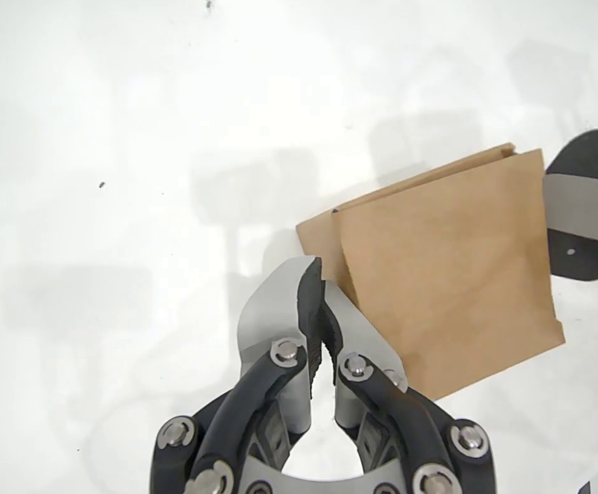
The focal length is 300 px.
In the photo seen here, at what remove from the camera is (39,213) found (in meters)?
0.16

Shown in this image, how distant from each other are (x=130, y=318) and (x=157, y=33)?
0.15 m

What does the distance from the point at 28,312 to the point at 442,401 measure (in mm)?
256

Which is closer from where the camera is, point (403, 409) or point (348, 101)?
point (403, 409)

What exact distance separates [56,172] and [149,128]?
51mm

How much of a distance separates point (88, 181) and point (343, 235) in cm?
14.0

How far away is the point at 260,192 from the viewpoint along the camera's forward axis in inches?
6.93

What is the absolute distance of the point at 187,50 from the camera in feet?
0.56

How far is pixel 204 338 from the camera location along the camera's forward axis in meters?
0.17

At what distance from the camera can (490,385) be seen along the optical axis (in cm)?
20.0

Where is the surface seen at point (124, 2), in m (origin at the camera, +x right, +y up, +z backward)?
(-0.089, 0.125, -0.166)

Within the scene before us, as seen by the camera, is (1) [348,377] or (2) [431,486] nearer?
(2) [431,486]

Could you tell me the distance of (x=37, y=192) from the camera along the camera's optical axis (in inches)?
6.24

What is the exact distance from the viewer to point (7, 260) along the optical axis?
0.511 ft

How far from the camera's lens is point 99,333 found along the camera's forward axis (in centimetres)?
16.3

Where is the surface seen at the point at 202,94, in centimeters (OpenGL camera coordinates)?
(-5.1, 8.0, -17.2)

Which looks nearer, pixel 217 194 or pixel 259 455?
pixel 259 455
